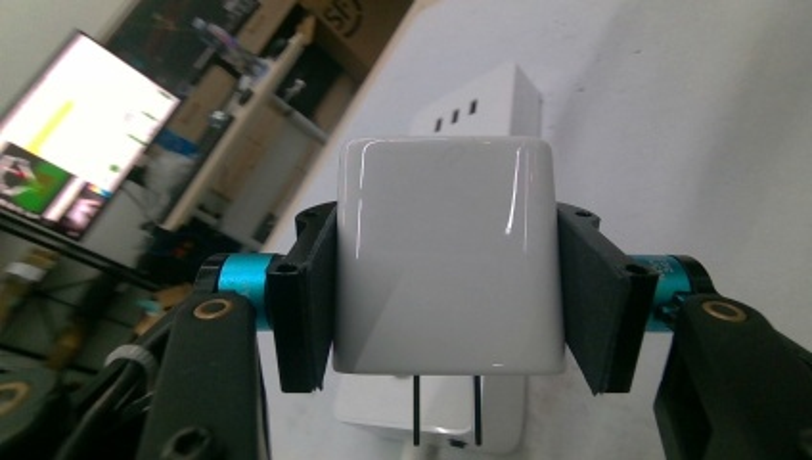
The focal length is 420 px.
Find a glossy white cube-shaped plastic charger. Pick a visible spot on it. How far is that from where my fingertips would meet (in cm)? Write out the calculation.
Where the fingertips would meet: at (441, 257), depth ~ 11.4 cm
Glossy white cube-shaped plastic charger: at (449, 290), depth ~ 7.5 cm
Forward = object depth - fingertip depth = 7.5 - 11.4 = -3.9 cm
Right of the fingertips ~ -0.2 cm
Down from the fingertips ~ 0.3 cm
Distance = sqrt(forward**2 + right**2 + down**2) = sqrt((-3.9)**2 + (-0.2)**2 + 0.3**2) = 3.9 cm
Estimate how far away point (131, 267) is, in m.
2.695
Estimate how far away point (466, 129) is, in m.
0.249
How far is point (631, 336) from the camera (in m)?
0.064
